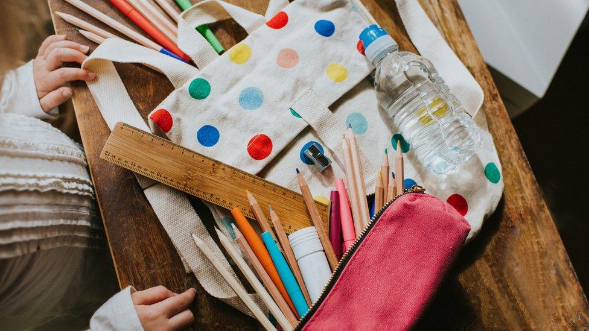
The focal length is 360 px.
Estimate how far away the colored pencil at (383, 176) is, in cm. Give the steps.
Edge pixels: (386, 149), (380, 203)
True size across the view ≈ 7.1 cm
Size in the image = sqrt((386 - 380)^2 + (203 - 149)^2) = 54 px
Depth = focal length * true size / size in the image = 360 * 7.1 / 54 = 47.3 cm
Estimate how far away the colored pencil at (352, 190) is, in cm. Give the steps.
Edge pixels: (344, 134), (358, 235)
True size across the view ≈ 13.1 cm
Size in the image = sqrt((358 - 344)^2 + (235 - 134)^2) = 102 px
Depth = focal length * true size / size in the image = 360 * 13.1 / 102 = 46.2 cm
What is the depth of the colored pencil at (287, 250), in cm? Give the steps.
Edge pixels: (269, 205), (311, 306)
True size across the view ≈ 13.4 cm
Size in the image = sqrt((311 - 269)^2 + (306 - 205)^2) = 109 px
Depth = focal length * true size / size in the image = 360 * 13.4 / 109 = 44.3 cm
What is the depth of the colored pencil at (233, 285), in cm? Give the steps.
Edge pixels: (192, 233), (273, 330)
True size across the view ≈ 15.0 cm
Size in the image = sqrt((273 - 192)^2 + (330 - 233)^2) = 126 px
Depth = focal length * true size / size in the image = 360 * 15.0 / 126 = 42.9 cm
